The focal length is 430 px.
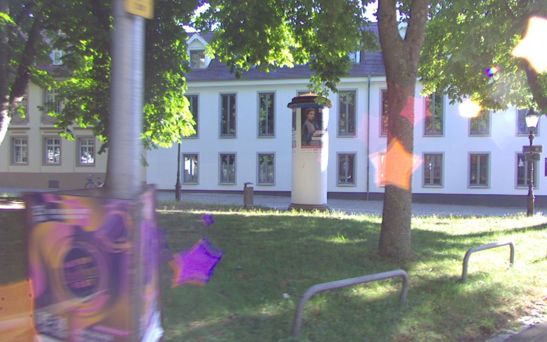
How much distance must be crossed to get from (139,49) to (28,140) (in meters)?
31.8

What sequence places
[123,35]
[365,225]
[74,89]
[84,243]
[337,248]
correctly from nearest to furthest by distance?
[123,35], [84,243], [337,248], [365,225], [74,89]

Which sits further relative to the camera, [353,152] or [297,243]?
[353,152]

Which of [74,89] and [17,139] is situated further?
[17,139]

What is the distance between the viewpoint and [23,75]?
15.6 meters

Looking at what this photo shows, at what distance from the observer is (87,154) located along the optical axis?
1147 inches

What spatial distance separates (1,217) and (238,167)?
2001 centimetres

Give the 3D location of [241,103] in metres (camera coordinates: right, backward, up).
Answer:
(-2.01, -27.13, 4.10)

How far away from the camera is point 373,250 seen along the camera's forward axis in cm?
704

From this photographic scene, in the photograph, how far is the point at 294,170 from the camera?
16.0 meters

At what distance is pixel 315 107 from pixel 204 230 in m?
9.19

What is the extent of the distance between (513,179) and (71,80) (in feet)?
75.3

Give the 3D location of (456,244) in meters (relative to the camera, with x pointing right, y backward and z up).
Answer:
(3.46, -8.19, -1.34)

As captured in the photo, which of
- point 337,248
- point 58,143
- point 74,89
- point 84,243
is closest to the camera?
point 84,243

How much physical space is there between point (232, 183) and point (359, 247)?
66.8 ft

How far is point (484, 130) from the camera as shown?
81.6 feet

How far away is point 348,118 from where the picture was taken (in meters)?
26.2

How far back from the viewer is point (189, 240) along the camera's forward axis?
6544 millimetres

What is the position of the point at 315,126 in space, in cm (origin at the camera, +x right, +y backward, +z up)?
(151, -1566, 154)

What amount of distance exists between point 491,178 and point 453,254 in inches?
788

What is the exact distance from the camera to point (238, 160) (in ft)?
89.0

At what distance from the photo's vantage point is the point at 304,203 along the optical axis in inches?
614

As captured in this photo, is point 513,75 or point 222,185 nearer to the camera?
point 513,75
